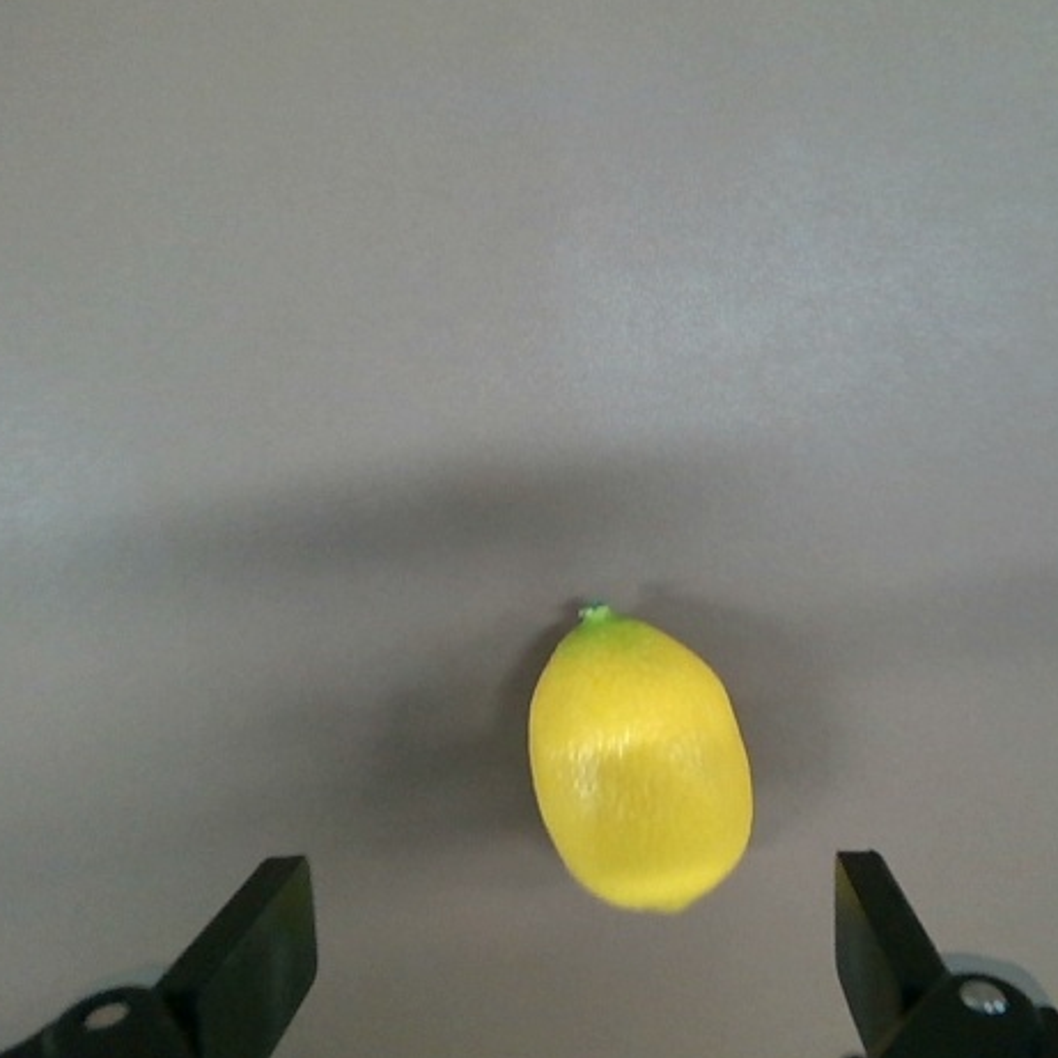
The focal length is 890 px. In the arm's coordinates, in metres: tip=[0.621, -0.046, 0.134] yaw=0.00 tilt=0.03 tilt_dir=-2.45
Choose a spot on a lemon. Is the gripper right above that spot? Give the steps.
Lemon: at (641, 769)
Spot straight below the gripper: (596, 733)
Error right in the image ≈ 0.012 m
Error up in the image ≈ -0.009 m
Image right, in the arm's axes = (cos(yaw), sin(yaw)) = (cos(0.00), sin(0.00)) = (1.000, 0.000)
Image up, in the arm's axes = (-sin(yaw), cos(yaw)) = (0.000, 1.000)
Move = error right × image right + error up × image up = 0.012 × (1.000, 0.000) + (-0.009) × (0.000, 1.000) = (0.012, -0.009) m
New position = tip + move = (0.621, -0.046) + (0.012, -0.009) = (0.633, -0.055) m
Length of the move = √(0.012² + (-0.009)²) = 0.015 m
Lined up (within 0.02 m)? 0.015 < 0.02, so yes
